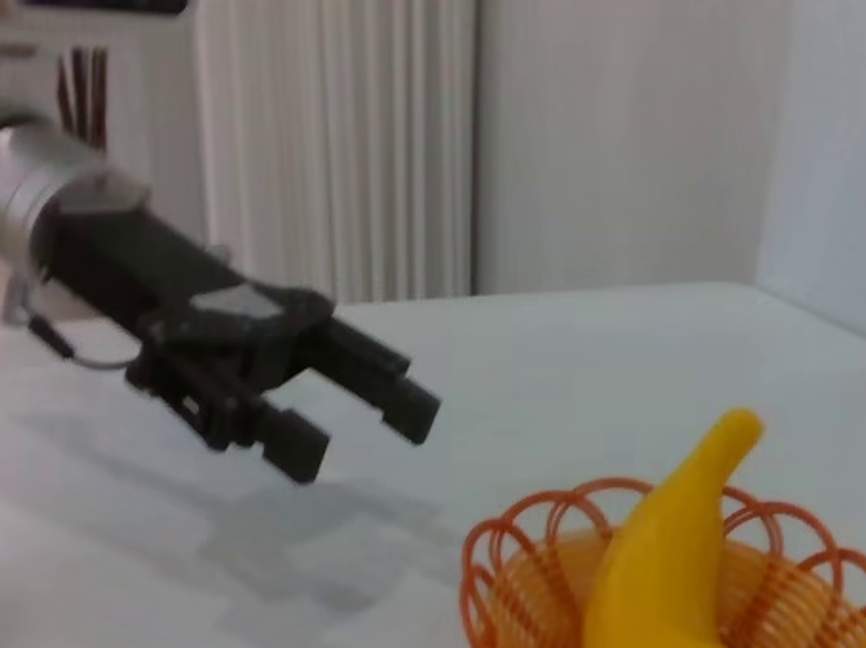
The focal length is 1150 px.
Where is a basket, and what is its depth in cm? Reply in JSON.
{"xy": [801, 612], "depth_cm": 35.6}
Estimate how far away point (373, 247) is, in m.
1.883
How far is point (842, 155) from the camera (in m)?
0.748
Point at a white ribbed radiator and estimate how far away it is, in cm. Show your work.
Position in the image: (333, 100)
Edges: (205, 151), (471, 151)
Span in pixels = 471 - 205 = 266 px
Real span ≈ 41.5 cm
Depth = focal length * real span / span in pixels = 1150 * 41.5 / 266 = 179.4 cm
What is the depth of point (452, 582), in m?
0.425
